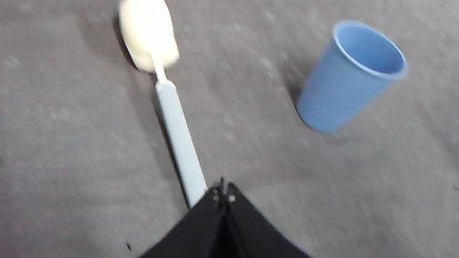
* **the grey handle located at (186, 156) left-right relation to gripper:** Left.
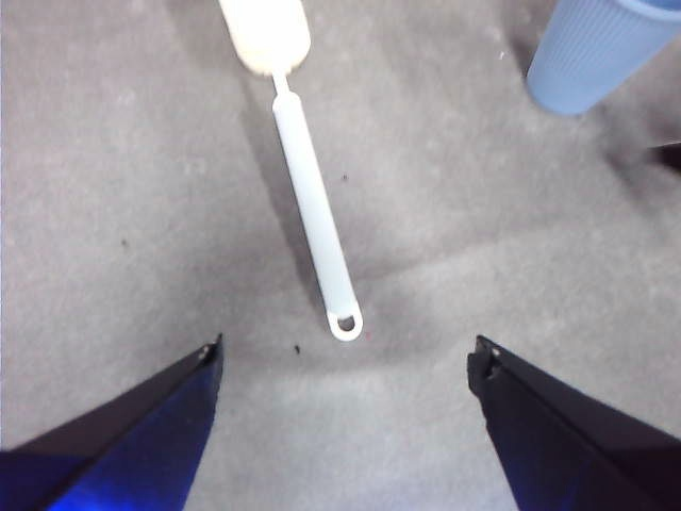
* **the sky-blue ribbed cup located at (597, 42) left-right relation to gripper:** Right.
